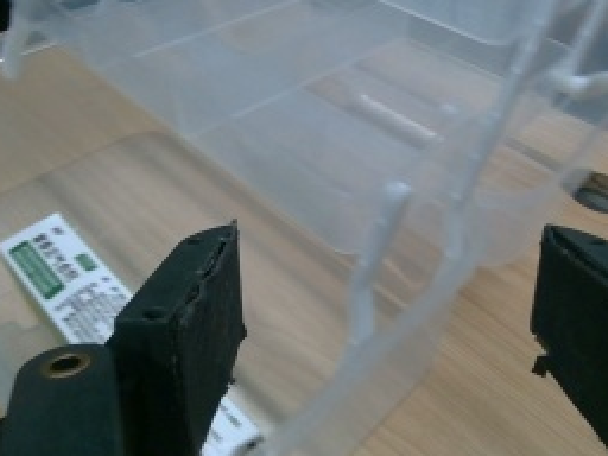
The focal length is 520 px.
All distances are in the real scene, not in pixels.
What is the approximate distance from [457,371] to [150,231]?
0.219 metres

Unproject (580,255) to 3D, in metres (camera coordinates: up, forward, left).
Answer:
(-0.005, 0.083, -0.047)

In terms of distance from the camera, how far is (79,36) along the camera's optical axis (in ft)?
0.938

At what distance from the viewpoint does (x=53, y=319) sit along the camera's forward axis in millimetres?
199

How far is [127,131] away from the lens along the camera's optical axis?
0.445 metres

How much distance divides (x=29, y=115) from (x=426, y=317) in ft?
1.355

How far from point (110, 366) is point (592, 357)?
0.232 ft

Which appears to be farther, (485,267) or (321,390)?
(485,267)

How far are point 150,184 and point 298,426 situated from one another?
0.276 meters

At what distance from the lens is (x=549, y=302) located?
0.091 meters

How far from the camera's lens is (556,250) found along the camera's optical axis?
0.088m

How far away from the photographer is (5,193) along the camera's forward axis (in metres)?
0.391

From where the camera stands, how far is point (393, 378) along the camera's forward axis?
278 mm

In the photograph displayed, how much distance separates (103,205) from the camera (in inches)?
15.00

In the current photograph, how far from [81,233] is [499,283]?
11.02 inches

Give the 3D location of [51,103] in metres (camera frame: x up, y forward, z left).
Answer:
(0.112, 0.479, 0.225)

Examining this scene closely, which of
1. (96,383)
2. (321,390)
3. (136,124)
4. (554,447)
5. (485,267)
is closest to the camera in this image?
(96,383)

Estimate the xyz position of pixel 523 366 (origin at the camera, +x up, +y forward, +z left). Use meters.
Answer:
(-0.078, 0.281, -0.123)

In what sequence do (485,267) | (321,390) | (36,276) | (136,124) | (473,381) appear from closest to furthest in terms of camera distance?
(321,390)
(36,276)
(473,381)
(485,267)
(136,124)

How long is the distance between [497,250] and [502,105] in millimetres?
171

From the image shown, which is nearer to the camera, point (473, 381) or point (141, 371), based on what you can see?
point (141, 371)

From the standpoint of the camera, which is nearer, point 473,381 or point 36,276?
point 36,276

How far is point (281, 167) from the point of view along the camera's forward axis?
212 millimetres
